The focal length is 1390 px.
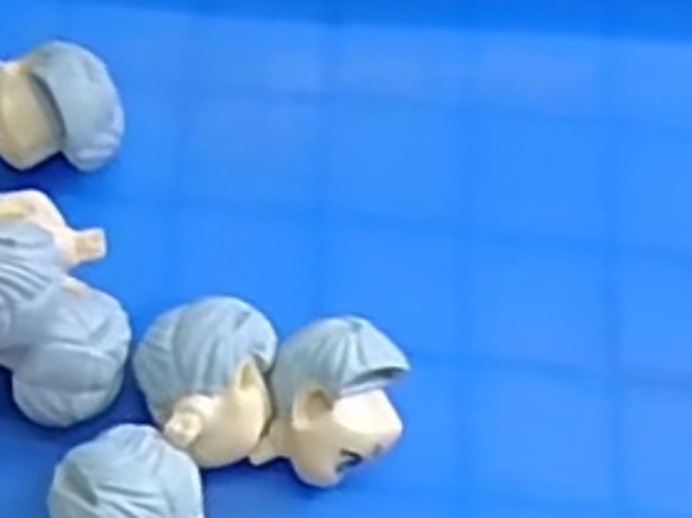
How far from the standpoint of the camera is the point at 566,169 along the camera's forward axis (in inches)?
11.08

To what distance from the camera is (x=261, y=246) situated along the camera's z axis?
0.266 metres

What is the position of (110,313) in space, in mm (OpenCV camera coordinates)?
(-40, 9, 232)

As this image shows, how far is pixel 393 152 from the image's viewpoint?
28.0 centimetres

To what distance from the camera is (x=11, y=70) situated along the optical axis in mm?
253

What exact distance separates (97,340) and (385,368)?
48mm

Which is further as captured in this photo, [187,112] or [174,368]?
[187,112]

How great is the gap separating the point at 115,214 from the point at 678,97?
0.116 meters

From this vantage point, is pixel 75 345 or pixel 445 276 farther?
pixel 445 276

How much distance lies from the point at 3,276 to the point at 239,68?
0.299 ft

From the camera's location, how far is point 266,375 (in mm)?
236

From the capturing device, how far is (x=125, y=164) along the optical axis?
0.881 feet

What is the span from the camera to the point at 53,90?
0.811 feet

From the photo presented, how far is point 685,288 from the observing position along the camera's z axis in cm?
27.3

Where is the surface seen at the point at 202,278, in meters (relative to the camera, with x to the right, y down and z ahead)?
(-0.027, 0.004, 0.258)

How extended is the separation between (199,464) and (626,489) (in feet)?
0.252

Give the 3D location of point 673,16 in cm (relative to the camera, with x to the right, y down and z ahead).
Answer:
(6.7, -5.0, 30.2)

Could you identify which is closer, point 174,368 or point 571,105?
point 174,368

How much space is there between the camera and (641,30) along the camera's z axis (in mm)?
299

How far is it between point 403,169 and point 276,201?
2.6 centimetres

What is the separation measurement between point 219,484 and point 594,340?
0.252 ft
